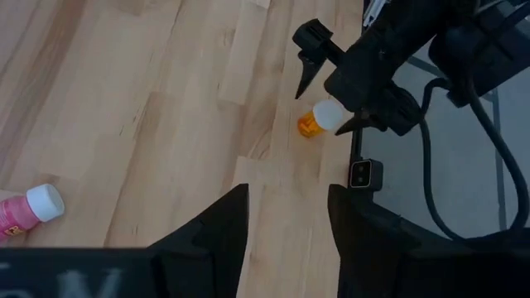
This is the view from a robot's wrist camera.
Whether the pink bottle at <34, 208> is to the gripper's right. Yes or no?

no

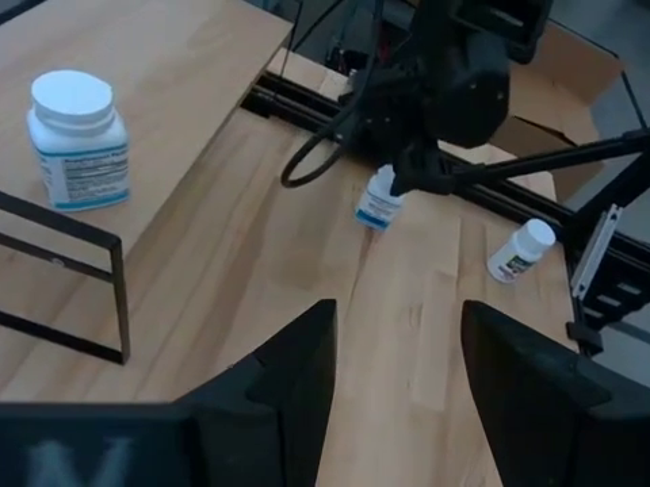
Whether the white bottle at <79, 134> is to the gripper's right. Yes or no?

no

